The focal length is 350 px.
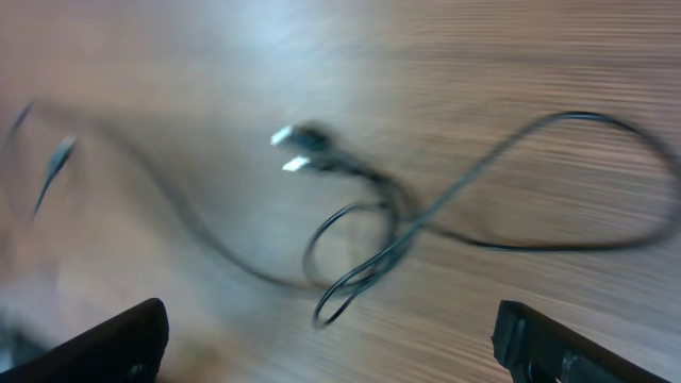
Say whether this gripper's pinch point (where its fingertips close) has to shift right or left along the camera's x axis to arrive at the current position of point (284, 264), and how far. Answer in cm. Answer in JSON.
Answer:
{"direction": "left", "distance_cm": 4.5}

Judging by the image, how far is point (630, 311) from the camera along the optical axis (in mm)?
194

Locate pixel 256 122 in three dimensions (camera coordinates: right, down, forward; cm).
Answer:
(-6.3, -5.3, 27.1)

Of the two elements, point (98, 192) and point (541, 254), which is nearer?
point (541, 254)

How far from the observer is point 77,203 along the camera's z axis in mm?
418

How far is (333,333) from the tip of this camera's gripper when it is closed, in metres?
0.218

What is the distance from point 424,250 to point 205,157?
0.659ft

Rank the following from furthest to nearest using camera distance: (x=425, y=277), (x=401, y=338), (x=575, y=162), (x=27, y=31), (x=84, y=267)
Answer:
(x=84, y=267), (x=27, y=31), (x=401, y=338), (x=425, y=277), (x=575, y=162)

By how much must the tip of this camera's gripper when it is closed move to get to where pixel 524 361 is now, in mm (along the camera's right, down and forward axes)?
(46, 7, -10)

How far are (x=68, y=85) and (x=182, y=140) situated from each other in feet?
0.551

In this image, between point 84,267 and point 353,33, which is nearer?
point 353,33

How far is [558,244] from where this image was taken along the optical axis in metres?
0.201

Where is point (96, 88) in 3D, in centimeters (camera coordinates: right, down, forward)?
(-24.3, -10.3, 34.5)

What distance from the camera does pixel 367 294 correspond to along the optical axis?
0.269 meters

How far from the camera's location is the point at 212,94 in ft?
0.928

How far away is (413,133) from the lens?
221 millimetres

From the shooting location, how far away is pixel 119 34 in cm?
31.1

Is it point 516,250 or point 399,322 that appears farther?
point 399,322

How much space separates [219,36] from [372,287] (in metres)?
0.227

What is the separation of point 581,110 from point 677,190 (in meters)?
0.060

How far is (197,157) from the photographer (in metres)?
0.309

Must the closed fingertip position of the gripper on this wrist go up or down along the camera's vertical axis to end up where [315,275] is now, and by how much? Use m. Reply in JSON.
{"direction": "down", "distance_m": 0.035}

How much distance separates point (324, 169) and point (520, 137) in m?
0.130

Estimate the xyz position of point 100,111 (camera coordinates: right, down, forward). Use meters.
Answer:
(-0.243, -0.082, 0.352)

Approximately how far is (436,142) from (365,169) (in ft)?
0.171

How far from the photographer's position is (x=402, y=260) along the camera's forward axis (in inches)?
9.76

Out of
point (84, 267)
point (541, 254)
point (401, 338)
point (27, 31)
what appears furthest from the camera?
point (84, 267)
